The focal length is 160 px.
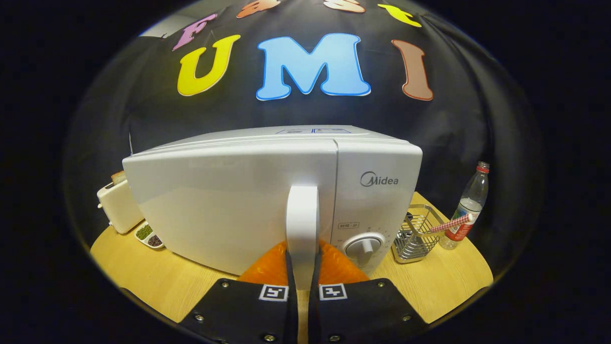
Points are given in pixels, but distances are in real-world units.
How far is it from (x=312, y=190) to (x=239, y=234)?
0.09 meters

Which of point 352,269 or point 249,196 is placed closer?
point 352,269

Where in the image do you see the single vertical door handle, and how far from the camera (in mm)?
[302, 226], 100 mm

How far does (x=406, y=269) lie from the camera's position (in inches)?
7.79

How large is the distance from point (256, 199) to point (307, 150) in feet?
0.18

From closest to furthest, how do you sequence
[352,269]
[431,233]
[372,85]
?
[352,269]
[431,233]
[372,85]

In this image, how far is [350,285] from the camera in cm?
6.5

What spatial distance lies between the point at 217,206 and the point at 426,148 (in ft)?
1.85

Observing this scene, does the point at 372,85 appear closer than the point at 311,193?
No

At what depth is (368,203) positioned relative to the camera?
11.4 centimetres

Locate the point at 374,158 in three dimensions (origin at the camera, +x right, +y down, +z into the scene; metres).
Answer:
(0.045, -0.011, 0.101)

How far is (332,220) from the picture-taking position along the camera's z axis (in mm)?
121

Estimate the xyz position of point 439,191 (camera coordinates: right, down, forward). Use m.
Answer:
(0.494, 0.075, 0.451)

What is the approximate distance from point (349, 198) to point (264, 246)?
9.5cm

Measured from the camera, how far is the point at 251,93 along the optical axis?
0.44 metres

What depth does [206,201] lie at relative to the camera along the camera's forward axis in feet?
0.40

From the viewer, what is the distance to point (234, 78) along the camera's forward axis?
0.42m

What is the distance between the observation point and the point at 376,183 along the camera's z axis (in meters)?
0.11
